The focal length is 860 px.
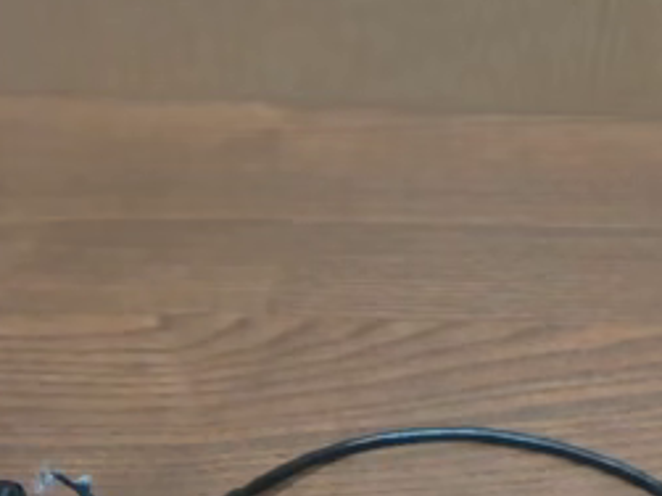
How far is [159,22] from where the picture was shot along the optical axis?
0.60 meters

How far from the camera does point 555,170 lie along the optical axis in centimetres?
53.4

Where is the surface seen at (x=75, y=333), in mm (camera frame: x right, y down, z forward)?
(-111, 38, 401)

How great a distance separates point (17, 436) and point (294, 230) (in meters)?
0.18

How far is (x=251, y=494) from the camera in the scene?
12.43 inches

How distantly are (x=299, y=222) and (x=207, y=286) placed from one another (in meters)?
0.07

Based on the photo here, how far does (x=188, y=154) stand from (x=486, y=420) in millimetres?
288

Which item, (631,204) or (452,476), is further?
(631,204)

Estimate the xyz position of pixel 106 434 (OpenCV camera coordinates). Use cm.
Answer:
(-8.4, 7.1, 34.7)

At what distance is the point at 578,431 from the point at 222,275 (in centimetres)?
19.2

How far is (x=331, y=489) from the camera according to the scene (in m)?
0.32

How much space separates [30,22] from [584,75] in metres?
0.39

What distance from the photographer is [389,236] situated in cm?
46.9

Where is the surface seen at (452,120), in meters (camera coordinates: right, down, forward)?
(0.087, -0.091, 0.603)

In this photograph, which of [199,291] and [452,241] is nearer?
[199,291]

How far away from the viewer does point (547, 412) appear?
1.142 ft

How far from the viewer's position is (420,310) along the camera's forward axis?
41.1cm

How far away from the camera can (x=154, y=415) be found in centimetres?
35.5

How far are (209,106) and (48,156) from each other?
117 millimetres

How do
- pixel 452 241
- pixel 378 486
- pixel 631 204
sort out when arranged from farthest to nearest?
1. pixel 631 204
2. pixel 452 241
3. pixel 378 486

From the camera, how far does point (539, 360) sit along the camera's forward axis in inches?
14.88

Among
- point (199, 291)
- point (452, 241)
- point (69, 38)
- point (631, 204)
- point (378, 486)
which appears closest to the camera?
point (378, 486)

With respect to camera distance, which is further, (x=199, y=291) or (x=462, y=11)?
(x=462, y=11)
